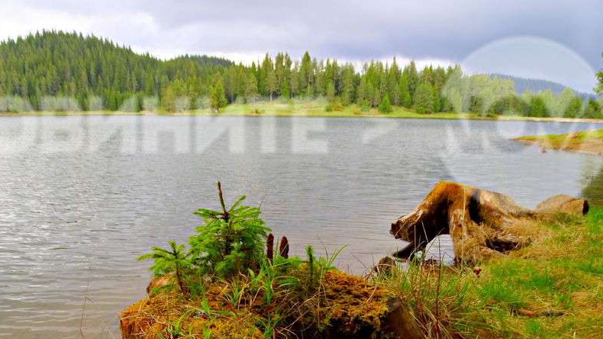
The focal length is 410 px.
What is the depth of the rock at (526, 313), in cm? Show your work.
Opposite edges: (515, 309), (538, 315)
Physical span ~ 26.9 cm
Apparent span = sqrt((538 - 515)**2 + (315 - 309)**2) = 24 px
Depth = focal length * physical span / apparent span = 410 * 26.9 / 24 = 459.5 cm
